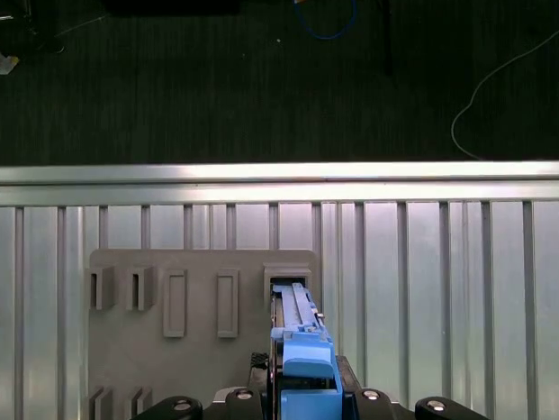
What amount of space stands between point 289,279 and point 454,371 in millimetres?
185

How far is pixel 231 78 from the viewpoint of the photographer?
1167 mm

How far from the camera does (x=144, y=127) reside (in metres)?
1.16

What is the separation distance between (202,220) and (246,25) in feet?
3.43

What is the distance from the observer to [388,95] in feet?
3.85

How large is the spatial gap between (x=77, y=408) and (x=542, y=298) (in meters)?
0.45

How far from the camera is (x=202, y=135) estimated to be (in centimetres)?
116.0

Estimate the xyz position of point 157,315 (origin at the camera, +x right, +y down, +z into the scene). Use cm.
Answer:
(-11.0, 9.5, 31.8)

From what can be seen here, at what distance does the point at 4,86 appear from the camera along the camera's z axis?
1164 millimetres

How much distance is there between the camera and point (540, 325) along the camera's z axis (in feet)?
1.09

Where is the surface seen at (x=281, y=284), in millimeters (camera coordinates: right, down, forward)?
(1, 60, 287)

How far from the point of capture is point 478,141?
3.844 ft

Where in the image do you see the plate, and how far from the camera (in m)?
[197,342], 0.316 m

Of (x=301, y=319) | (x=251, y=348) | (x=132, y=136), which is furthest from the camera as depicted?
(x=132, y=136)

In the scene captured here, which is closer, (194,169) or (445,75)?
(194,169)

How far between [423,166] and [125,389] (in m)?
0.34

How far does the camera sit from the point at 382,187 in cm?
33.4

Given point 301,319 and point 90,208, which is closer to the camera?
point 301,319
